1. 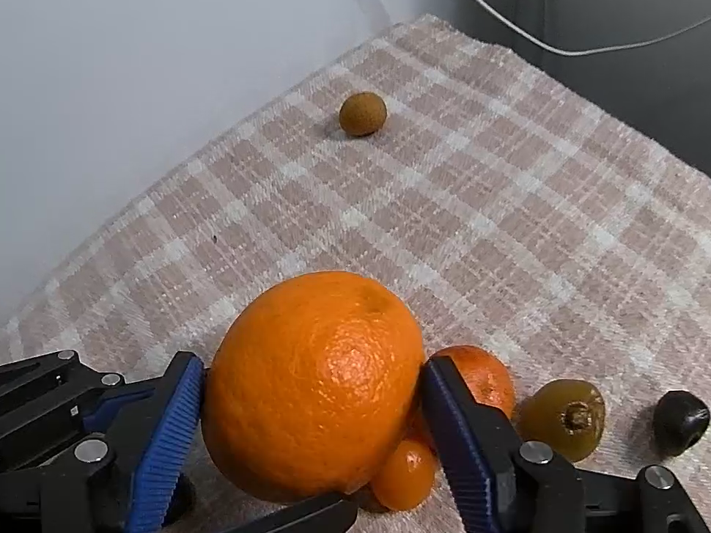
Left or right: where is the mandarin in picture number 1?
right
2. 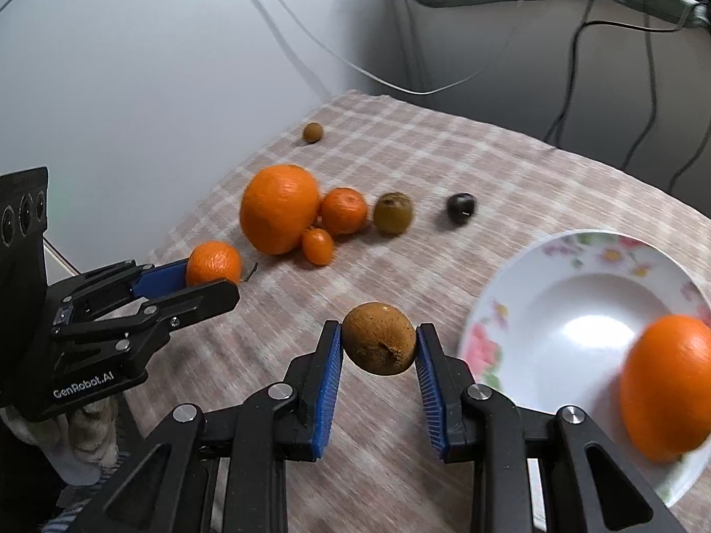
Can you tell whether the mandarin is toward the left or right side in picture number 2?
left
